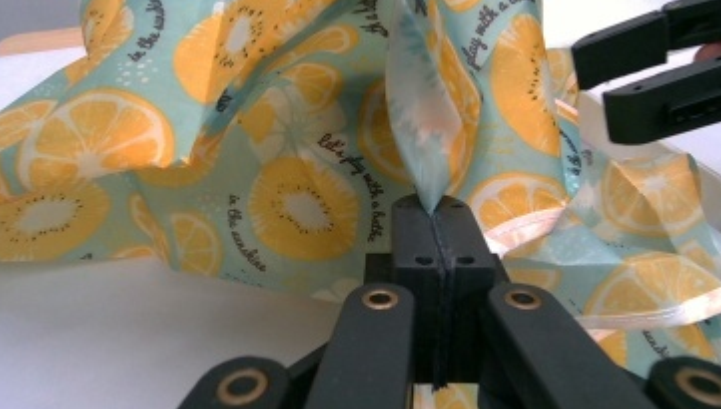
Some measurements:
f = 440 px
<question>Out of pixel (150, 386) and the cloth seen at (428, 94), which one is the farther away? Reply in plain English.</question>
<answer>Of the two, pixel (150, 386) and the cloth seen at (428, 94), the farther is pixel (150, 386).</answer>
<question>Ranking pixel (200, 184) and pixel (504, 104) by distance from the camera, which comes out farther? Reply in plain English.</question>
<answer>Of pixel (200, 184) and pixel (504, 104), the one farther from the camera is pixel (200, 184).</answer>
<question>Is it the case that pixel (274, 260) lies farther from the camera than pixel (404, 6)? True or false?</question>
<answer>True.</answer>
